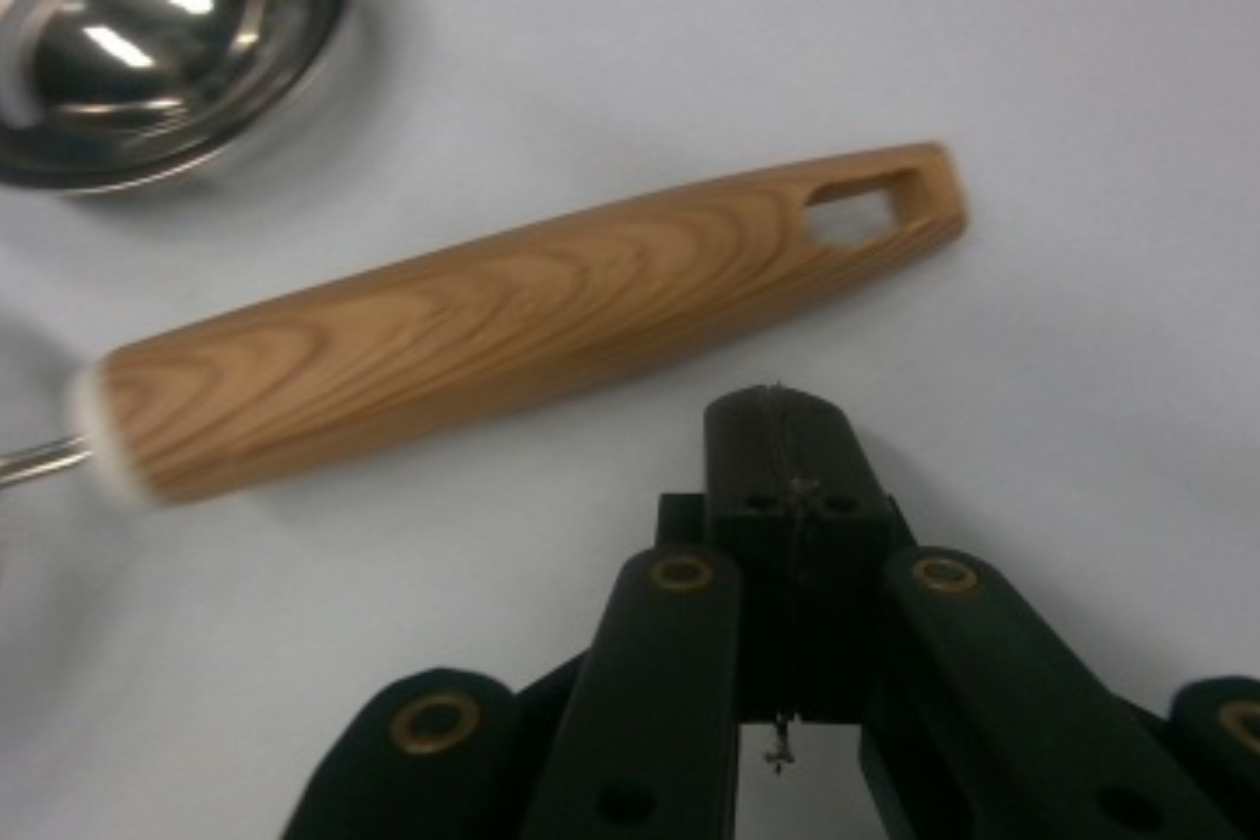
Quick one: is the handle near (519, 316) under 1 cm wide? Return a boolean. False
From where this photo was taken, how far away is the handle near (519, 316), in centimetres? 9.4 cm.
